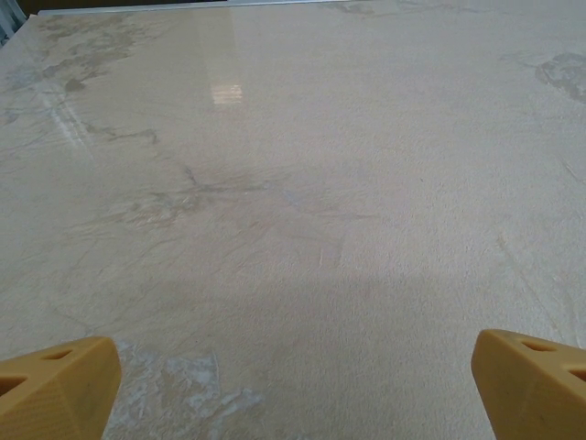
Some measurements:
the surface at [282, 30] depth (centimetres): 32.3
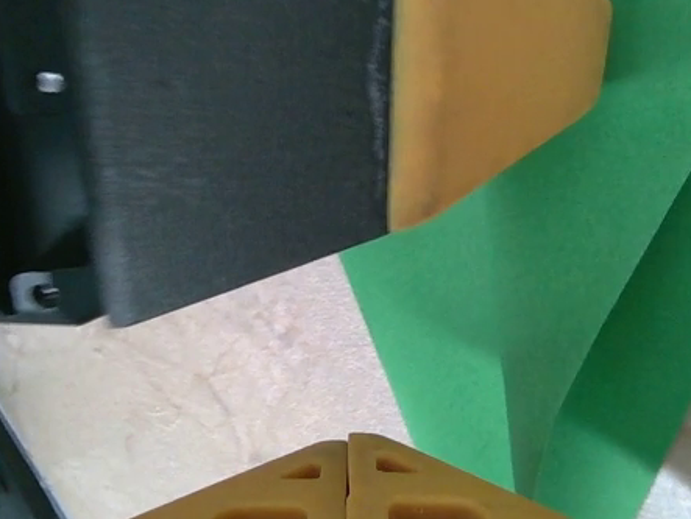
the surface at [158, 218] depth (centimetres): 6.6
